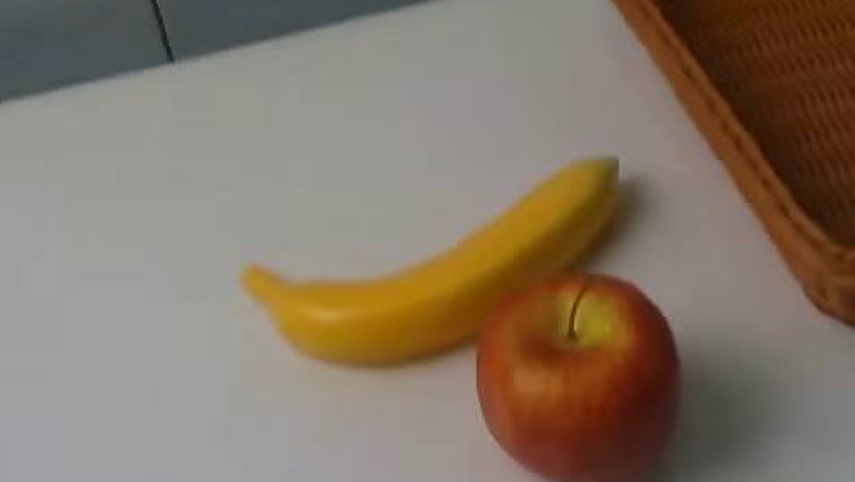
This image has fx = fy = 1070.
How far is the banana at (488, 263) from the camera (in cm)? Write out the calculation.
Actual size ≈ 17.2 cm
Endpoints: (279, 330), (609, 225)
Apparent size = √((609 − 279)² + (330 − 225)²) = 346 px
Distance from the camera = focal length × actual size / apparent size = 1070 × 17.2 / 346 = 53.2 cm
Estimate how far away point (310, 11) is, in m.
0.755
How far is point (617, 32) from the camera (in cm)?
63.3
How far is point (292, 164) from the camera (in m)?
0.607
